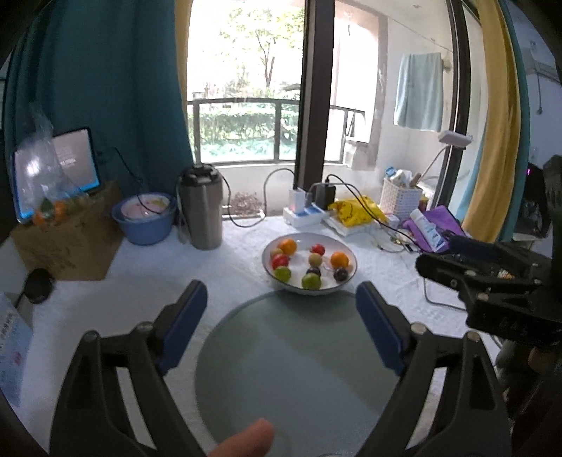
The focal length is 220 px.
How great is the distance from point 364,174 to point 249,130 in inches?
53.39

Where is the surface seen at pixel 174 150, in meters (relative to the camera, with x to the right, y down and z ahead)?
(-0.224, -0.162, 0.400)

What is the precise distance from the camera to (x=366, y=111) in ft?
6.299

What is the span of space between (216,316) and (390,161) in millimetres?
2382

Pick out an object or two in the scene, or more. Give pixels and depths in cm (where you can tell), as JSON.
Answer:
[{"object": "steel flask", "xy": [202, 207], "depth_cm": 39.3}, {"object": "blue basin", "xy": [144, 224], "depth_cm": 37.7}, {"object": "white tablecloth", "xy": [158, 281], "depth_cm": 34.3}, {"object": "round grey-green glass disc", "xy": [299, 369]}]

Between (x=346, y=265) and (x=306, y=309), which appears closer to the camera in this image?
(x=306, y=309)

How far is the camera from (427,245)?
439 millimetres

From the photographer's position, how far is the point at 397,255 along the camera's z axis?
44.8 cm

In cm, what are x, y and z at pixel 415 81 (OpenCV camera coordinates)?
(111.3, -119.1, 119.9)

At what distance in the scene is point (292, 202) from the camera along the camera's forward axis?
1.843 ft

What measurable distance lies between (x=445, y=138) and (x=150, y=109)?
0.706 m

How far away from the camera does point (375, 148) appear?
6.781 feet

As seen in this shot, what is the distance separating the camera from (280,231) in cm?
53.0

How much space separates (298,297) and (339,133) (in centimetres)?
217.6

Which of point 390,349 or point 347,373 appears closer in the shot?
point 390,349

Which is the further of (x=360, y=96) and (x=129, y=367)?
(x=360, y=96)

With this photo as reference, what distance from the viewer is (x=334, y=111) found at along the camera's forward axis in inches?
77.64

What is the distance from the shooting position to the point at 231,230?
0.520 meters
